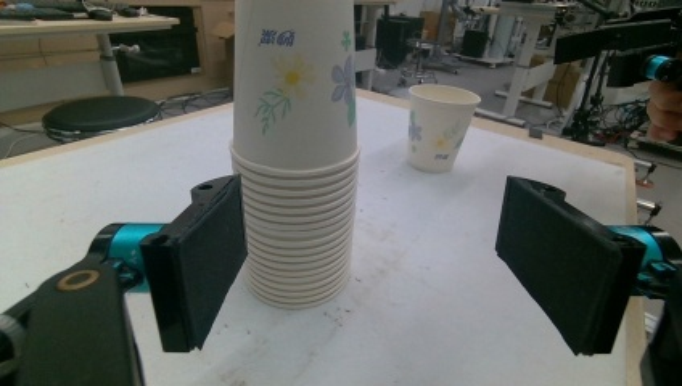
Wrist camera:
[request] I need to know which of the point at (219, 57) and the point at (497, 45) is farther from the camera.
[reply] the point at (497, 45)
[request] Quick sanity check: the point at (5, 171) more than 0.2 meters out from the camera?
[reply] yep
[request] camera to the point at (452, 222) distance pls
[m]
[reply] 0.31 meters
